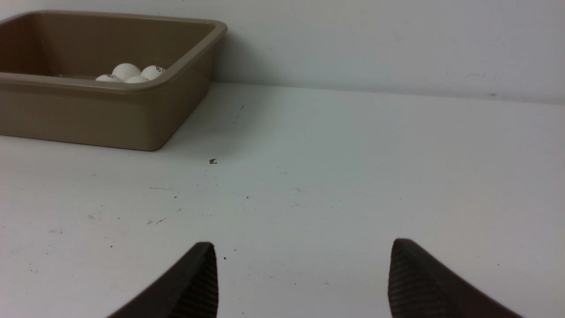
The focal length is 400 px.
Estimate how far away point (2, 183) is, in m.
0.397
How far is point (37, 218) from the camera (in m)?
0.356
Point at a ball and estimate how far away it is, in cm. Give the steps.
Position in the image: (126, 70)
Endpoints: (114, 75), (137, 67)
Size in pixels = sqrt((137 - 114)**2 + (75 - 67)**2) = 24 px
Physical size ~ 3.1 cm
Distance = focal length * physical size / size in pixels = 400 * 3.1 / 24 = 51.7 cm
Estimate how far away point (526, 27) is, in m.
0.515
